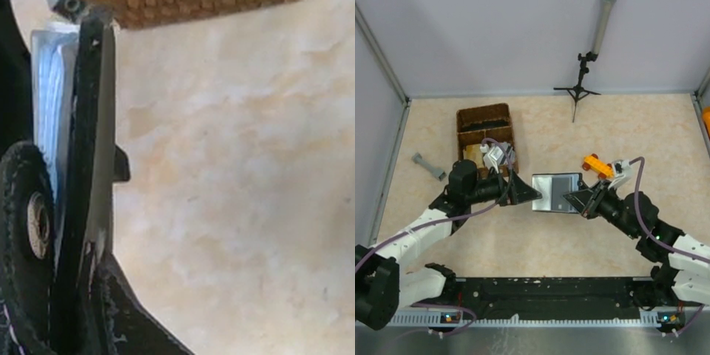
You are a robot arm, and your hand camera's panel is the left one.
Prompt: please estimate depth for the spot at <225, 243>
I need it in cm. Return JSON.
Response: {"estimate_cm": 38.3}

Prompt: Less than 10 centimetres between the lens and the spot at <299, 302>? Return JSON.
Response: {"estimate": false}

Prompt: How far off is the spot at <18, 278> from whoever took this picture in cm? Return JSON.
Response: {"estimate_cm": 9.3}

